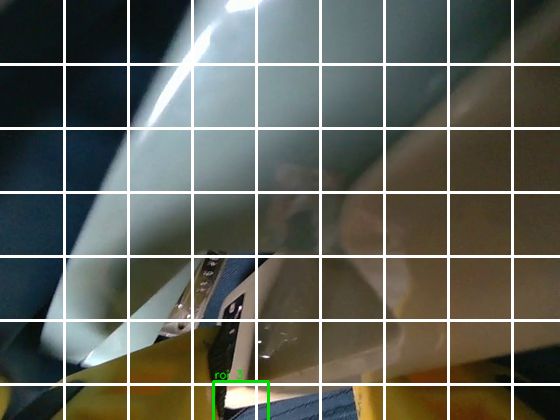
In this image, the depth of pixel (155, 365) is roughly 2.7 in.
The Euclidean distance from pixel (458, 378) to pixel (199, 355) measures 2.0 in.
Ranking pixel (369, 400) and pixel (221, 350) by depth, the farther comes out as pixel (221, 350).
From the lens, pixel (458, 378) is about 2.4 in away.
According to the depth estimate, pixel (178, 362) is 2.7 in from the camera.
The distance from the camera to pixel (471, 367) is 2.6 in.
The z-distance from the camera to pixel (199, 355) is 2.8 in.
